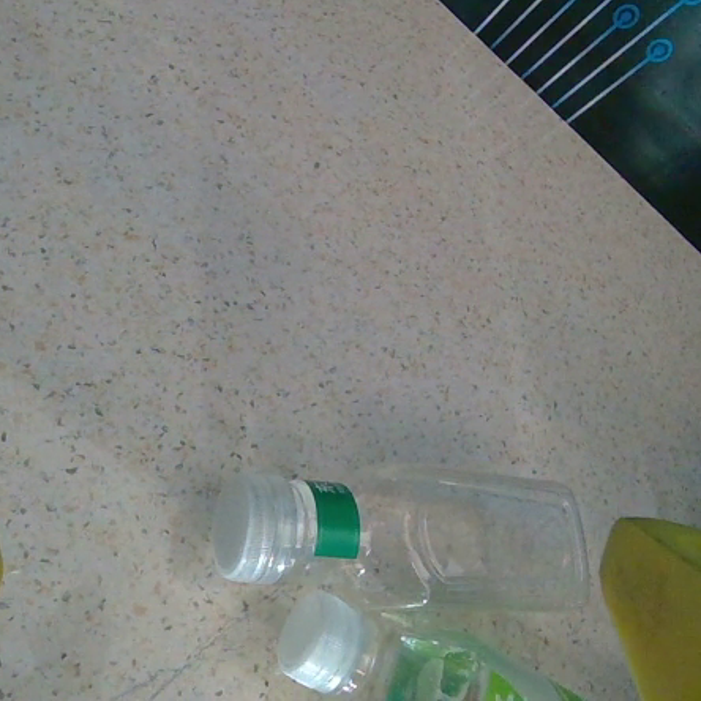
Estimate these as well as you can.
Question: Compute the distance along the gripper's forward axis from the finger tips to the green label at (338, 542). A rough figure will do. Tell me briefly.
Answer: 10 centimeters ahead.

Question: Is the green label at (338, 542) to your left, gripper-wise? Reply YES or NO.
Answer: NO

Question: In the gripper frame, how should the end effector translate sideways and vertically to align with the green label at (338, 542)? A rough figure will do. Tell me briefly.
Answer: The gripper should go 2 centimeters right and 11 centimeters down.

